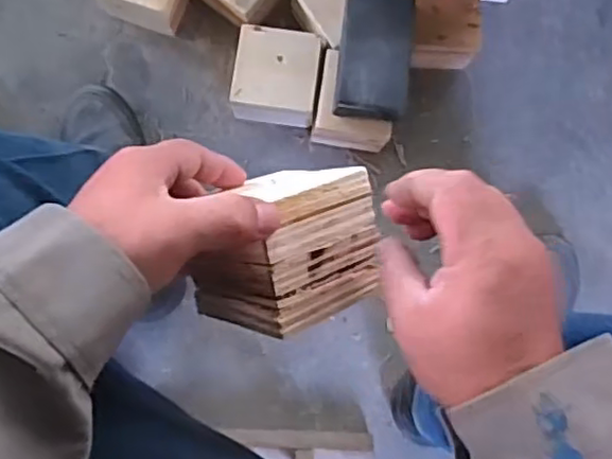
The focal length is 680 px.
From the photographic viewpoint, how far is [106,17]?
0.832m

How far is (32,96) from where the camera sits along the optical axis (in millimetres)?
824

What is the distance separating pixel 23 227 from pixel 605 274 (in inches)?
26.46

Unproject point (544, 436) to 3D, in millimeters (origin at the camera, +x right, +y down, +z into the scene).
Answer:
(105, 90, 313)

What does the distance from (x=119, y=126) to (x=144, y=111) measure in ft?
0.206

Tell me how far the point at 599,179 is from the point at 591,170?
0.015m

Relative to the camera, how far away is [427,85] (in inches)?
32.57

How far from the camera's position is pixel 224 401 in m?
0.802

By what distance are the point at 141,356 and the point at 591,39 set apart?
2.189ft

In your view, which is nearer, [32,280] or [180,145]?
[32,280]

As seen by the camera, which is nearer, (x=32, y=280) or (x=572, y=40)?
(x=32, y=280)

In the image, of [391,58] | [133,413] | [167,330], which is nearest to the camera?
[133,413]

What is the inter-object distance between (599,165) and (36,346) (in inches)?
28.00

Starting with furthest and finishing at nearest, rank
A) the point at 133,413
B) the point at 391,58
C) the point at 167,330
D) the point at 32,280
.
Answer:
the point at 167,330 > the point at 391,58 > the point at 133,413 > the point at 32,280

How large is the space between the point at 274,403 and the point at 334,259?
43.6 centimetres

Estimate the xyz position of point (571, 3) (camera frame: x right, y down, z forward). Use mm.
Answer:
(336, -287, 836)

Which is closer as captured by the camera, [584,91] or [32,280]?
[32,280]

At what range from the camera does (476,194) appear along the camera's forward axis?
342 millimetres

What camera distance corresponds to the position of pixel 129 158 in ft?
1.216

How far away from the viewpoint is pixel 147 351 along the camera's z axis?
786mm

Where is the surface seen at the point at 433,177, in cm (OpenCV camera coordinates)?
(6.5, -2.7, 34.7)

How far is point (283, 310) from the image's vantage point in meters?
0.386

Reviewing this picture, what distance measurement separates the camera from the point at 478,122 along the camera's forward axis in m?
0.823
